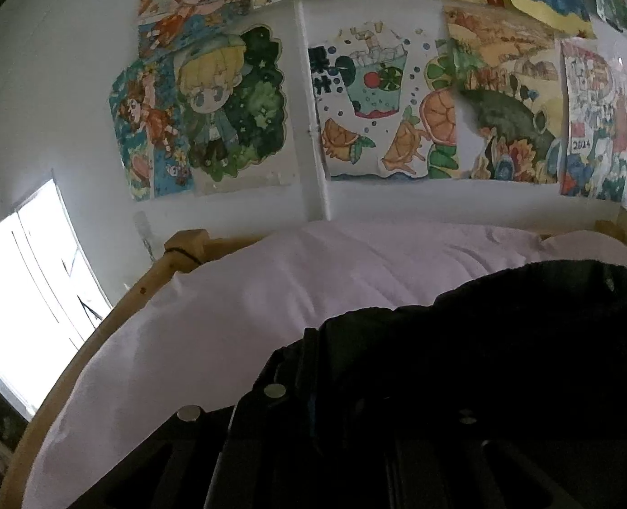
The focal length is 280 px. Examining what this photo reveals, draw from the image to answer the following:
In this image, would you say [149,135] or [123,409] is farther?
[149,135]

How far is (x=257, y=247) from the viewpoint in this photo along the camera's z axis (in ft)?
1.469

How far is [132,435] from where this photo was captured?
0.602ft

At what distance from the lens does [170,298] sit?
0.371 meters

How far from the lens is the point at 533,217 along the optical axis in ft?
1.542

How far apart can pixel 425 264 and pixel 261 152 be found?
37.2 centimetres

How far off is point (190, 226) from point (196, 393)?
50.4cm

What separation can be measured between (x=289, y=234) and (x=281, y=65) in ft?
1.047

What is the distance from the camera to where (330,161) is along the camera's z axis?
0.507 m

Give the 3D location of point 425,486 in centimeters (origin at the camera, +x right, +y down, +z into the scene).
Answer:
(2.4, 5.0, 4.1)

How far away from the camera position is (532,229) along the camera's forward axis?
1.583ft

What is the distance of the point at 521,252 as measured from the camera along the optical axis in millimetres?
402

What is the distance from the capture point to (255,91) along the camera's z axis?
0.461m

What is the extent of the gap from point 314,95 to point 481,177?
35.6cm

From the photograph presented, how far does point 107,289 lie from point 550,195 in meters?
1.476

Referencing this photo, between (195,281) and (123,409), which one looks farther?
(195,281)

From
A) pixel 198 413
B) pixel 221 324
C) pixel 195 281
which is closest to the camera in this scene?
pixel 198 413

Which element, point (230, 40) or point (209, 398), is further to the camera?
point (230, 40)

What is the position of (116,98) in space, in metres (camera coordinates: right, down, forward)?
(-0.506, -0.402, 0.495)

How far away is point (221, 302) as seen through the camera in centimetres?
34.9

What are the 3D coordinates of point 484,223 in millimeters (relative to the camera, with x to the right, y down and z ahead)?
(357, -67, 504)

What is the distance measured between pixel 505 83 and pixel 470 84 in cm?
7.9

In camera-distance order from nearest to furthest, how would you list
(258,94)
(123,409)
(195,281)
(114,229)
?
(123,409) < (195,281) < (258,94) < (114,229)
